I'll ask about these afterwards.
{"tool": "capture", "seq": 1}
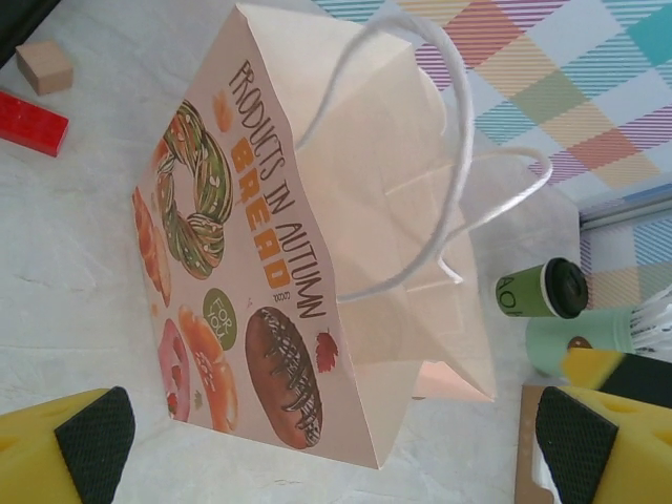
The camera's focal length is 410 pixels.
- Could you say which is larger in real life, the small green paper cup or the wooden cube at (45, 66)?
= small green paper cup
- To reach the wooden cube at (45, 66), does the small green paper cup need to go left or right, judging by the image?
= left
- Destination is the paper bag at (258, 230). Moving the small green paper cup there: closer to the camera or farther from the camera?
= closer
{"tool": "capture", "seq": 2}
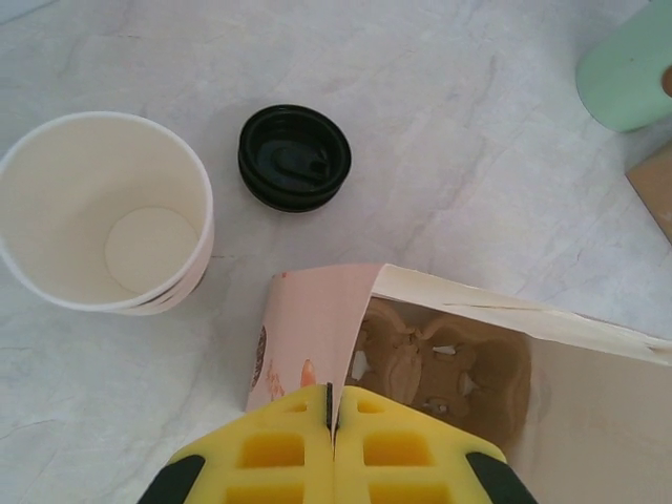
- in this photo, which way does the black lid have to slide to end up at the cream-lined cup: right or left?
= left
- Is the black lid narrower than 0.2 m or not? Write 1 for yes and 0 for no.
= 1
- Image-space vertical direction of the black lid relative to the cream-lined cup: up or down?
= up
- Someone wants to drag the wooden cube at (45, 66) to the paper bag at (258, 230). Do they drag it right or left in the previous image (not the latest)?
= right
